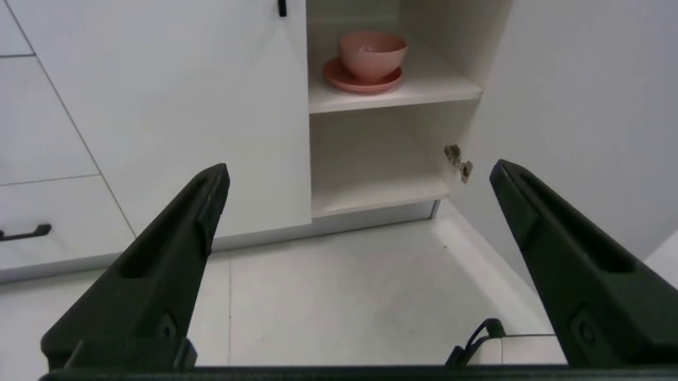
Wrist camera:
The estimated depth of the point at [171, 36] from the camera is 19.6 inches.
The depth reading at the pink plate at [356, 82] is 27.3 inches.
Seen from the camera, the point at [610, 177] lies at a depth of 20.0 inches.
